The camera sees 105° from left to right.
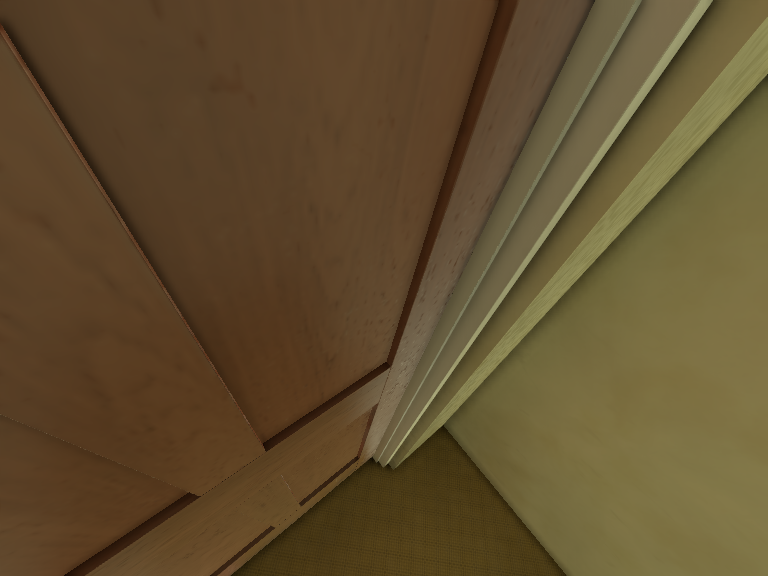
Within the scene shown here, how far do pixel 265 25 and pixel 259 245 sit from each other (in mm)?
117

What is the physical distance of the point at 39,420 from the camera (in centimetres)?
16.9

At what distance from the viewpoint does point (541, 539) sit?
1.206 metres

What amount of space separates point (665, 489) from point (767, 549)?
156 mm

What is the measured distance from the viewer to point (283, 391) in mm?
371

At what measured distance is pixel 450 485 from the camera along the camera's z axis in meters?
1.314

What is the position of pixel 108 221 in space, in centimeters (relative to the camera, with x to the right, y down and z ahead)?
(-11.8, -2.8, 12.7)

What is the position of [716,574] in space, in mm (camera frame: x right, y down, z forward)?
(785, 677, 701)

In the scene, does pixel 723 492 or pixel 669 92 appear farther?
pixel 723 492

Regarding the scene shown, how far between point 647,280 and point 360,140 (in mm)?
659

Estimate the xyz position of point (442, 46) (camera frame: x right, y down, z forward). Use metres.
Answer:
(0.037, -0.153, 0.188)

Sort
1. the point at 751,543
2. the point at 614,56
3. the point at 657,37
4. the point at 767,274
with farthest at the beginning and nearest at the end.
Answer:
the point at 751,543, the point at 767,274, the point at 614,56, the point at 657,37

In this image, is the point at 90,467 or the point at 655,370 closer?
the point at 90,467

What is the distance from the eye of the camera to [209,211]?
165mm

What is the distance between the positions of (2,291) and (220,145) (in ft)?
0.349

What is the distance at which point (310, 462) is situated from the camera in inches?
28.31

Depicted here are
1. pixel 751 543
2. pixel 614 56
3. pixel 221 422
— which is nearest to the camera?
pixel 614 56

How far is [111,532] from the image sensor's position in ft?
1.098

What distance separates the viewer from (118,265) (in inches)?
5.55

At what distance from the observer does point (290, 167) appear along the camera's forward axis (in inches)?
7.00

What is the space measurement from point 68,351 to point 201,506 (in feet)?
1.290

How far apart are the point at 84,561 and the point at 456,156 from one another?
1.960 feet

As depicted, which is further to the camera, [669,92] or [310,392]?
[310,392]
